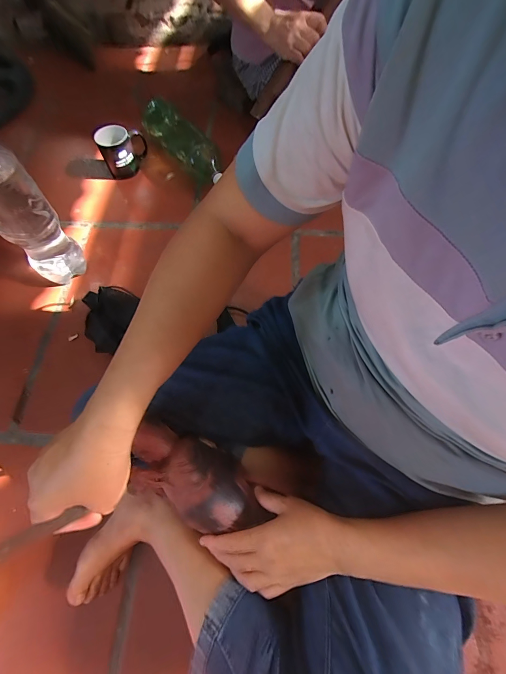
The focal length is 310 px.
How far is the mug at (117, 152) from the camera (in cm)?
79.9
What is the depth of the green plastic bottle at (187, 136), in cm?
81.4
